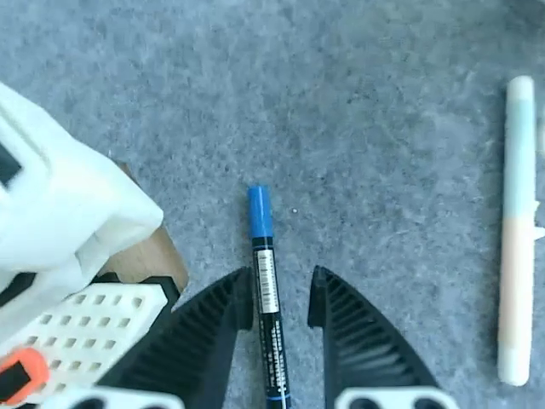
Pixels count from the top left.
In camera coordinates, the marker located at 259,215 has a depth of 18.1 cm.
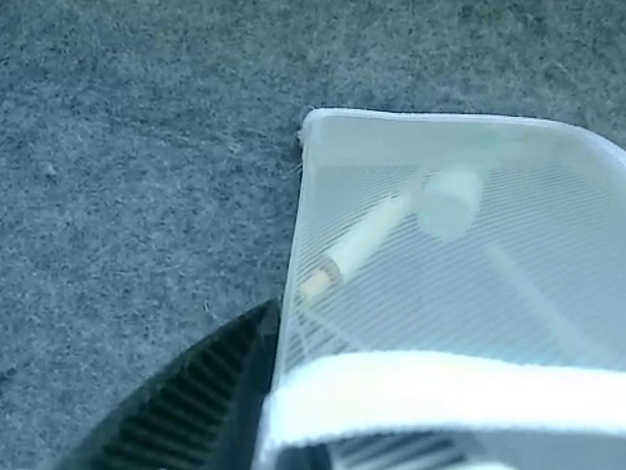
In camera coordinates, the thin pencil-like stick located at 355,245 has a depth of 25.6 cm.
